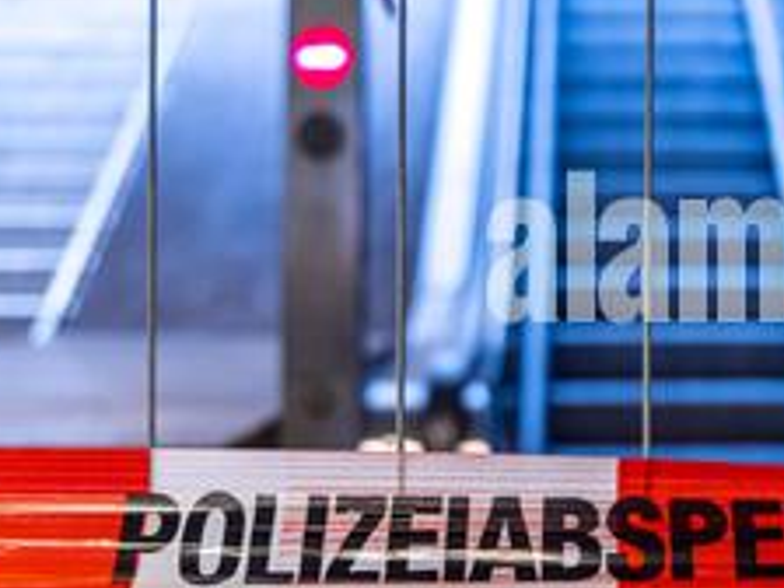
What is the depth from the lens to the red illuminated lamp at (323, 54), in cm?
559.0
